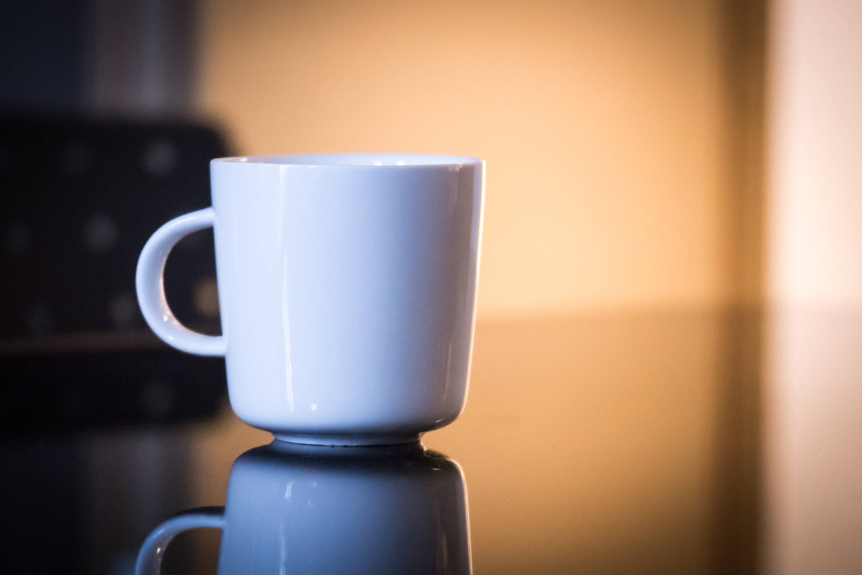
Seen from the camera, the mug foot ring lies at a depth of 0.469 m.
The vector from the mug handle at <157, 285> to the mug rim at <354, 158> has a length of 0.077 m.
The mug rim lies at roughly 0.513 m from the camera.
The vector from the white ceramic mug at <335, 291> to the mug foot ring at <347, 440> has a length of 0.048 m.
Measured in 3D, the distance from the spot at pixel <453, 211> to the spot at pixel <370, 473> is 0.081 m.
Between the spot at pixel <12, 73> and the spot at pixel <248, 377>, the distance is 0.274 m.
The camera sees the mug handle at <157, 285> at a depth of 0.492 m.
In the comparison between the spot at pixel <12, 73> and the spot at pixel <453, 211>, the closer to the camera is the spot at pixel <453, 211>.
